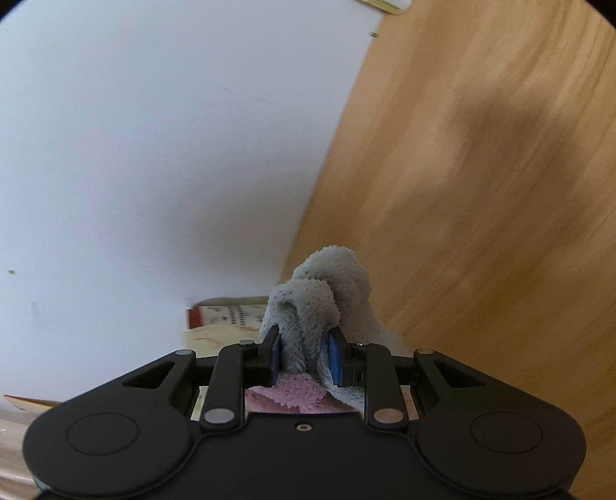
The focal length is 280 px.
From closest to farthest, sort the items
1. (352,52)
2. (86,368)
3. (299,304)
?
(299,304), (352,52), (86,368)

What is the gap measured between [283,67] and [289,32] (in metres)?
0.040

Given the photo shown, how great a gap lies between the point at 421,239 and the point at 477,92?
0.123 metres

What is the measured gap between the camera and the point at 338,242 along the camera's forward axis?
0.331 m

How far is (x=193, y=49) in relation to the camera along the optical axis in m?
0.196

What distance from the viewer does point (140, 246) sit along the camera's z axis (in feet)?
1.211

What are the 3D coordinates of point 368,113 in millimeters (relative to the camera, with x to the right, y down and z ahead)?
(68, -152, 252)

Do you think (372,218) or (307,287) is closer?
(307,287)

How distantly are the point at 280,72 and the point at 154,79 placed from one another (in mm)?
126

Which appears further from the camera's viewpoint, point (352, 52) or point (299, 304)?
point (352, 52)

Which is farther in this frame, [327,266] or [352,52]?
[352,52]

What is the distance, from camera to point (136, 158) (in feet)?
0.875

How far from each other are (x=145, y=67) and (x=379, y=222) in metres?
0.273

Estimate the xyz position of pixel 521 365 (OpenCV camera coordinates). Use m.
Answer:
(0.138, 0.063, 0.131)

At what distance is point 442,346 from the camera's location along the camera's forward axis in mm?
195

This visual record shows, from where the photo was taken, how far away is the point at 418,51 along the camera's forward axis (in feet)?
0.569

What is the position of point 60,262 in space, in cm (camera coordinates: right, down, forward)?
(-37.6, -0.4, 33.0)

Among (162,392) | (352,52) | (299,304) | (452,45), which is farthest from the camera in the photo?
(352,52)

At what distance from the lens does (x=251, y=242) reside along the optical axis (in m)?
0.439

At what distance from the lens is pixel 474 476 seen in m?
0.033

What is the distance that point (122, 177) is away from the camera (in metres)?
0.278

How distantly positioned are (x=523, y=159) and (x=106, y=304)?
602 mm

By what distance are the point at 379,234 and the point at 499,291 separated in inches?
5.22
